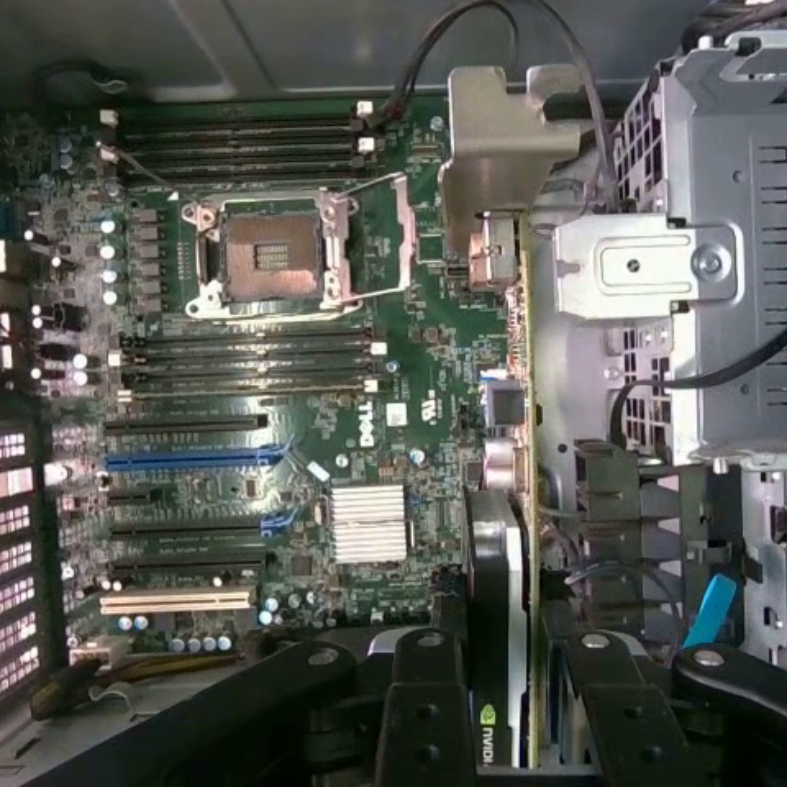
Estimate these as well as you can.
The silver bracket at (x=625, y=266) measures 0.048 m across.
The depth of the motherboard is 0.376 m.
The span of the silver bracket at (x=625, y=266) along its longest direction is 0.083 m.
The actual distance between the silver bracket at (x=625, y=266) and the motherboard at (x=272, y=376) is close to 0.207 m.
From the viewpoint of this photo, the silver bracket at (x=625, y=266) is 0.301 m away.
